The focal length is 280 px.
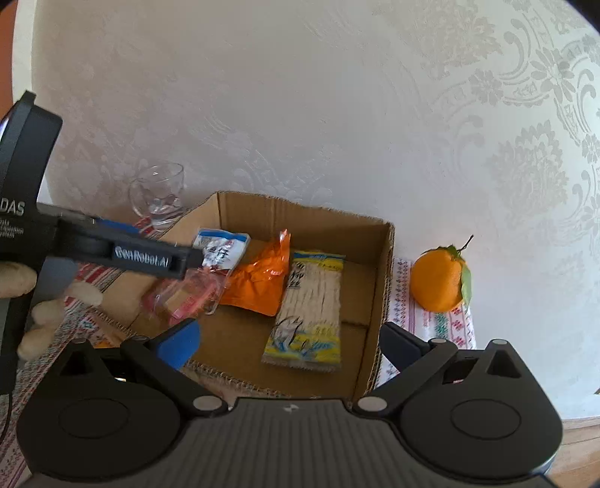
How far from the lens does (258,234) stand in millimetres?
405

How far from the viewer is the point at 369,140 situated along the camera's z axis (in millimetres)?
326

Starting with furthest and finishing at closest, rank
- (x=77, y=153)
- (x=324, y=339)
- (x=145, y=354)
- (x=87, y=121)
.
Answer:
(x=77, y=153)
(x=87, y=121)
(x=324, y=339)
(x=145, y=354)

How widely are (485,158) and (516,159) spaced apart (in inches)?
1.94

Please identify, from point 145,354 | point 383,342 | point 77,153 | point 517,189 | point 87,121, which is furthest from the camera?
point 77,153

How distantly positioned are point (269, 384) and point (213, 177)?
334 mm

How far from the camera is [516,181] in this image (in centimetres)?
27.7

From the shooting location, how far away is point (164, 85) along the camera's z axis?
35.8 centimetres

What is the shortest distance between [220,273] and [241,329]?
0.247 feet

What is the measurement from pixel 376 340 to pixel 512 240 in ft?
0.986

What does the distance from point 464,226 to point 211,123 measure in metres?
0.403

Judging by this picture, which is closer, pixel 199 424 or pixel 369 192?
pixel 199 424

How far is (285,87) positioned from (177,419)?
1.220 ft

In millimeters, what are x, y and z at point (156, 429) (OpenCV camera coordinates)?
(-27, 35, 44)

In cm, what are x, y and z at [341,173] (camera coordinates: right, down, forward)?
(7.0, -11.3, 36.4)

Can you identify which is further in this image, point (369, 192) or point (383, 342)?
point (369, 192)

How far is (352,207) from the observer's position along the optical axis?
38.8cm

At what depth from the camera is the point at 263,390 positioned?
0.169 m

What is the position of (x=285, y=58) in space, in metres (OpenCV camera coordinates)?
(-0.005, -0.255, 0.294)

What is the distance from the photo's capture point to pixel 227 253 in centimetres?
33.7

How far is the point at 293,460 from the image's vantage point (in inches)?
1.47

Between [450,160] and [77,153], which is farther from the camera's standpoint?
[77,153]

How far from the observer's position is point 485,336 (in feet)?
1.403
